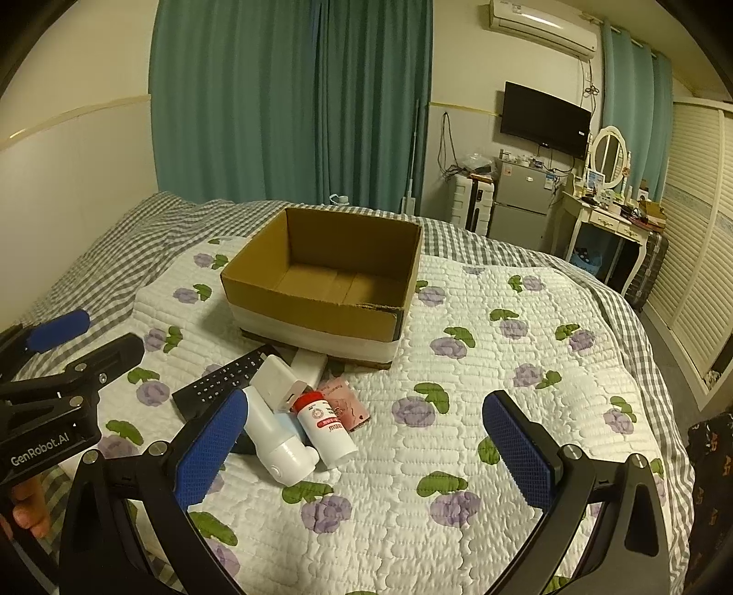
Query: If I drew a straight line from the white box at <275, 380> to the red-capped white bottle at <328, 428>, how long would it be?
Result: 8.5 centimeters.
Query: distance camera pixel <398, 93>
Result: 174.3 centimeters.
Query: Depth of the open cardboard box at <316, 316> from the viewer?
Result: 29.2 centimeters.
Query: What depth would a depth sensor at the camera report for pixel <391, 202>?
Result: 228.5 centimeters.
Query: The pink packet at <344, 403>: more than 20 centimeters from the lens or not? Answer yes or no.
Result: Yes.
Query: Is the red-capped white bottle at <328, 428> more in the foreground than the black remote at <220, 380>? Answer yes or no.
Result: Yes.
